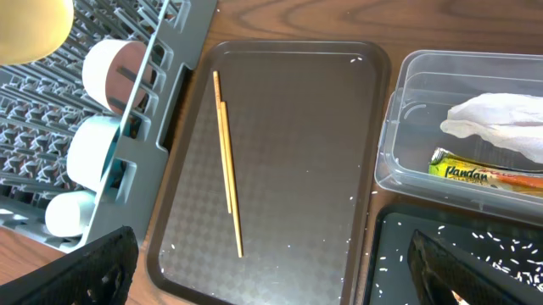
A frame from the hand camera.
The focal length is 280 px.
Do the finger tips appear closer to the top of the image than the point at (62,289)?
Yes.

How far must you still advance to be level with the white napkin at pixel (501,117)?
0.216 m.

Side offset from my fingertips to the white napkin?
Right 0.251 m.

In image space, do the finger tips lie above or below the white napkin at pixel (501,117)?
Below.

